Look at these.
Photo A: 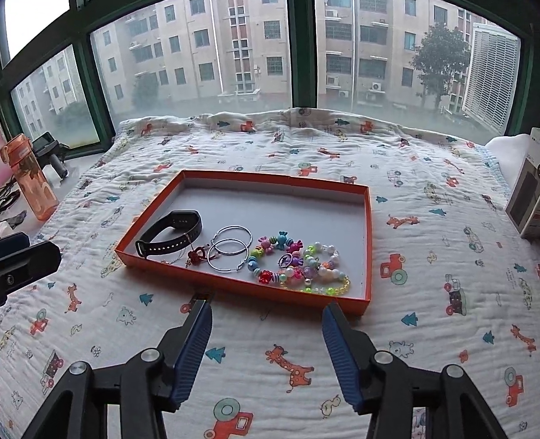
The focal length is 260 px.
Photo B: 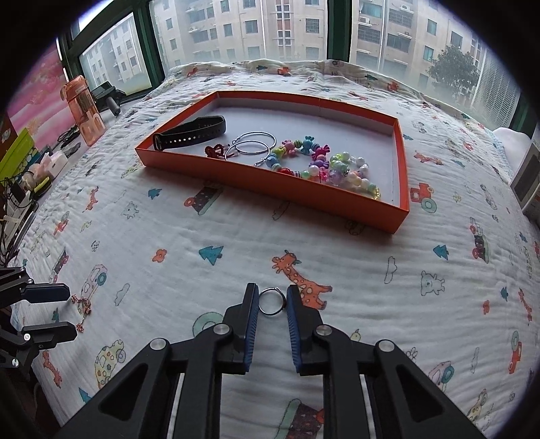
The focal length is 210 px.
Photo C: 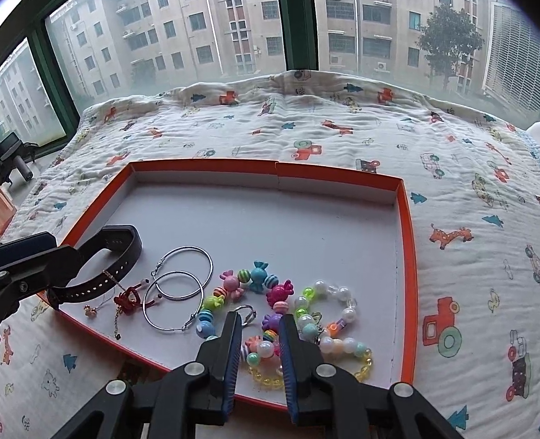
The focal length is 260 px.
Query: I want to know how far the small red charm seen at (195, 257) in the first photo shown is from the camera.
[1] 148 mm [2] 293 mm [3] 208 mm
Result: [2]
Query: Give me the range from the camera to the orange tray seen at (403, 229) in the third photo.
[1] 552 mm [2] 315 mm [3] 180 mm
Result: [3]
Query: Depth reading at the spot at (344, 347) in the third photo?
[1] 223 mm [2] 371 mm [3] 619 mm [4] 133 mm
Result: [4]
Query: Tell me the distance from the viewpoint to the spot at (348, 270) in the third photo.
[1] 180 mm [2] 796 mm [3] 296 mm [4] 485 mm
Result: [1]
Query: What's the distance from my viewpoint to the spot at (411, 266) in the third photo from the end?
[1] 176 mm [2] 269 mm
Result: [2]
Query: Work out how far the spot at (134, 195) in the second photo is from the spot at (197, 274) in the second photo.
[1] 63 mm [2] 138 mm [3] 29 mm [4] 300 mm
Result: [2]
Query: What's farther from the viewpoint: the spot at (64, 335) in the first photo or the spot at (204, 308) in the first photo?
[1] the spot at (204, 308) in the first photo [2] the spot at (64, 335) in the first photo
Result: [2]
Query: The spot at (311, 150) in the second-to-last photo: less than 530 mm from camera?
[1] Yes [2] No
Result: [1]
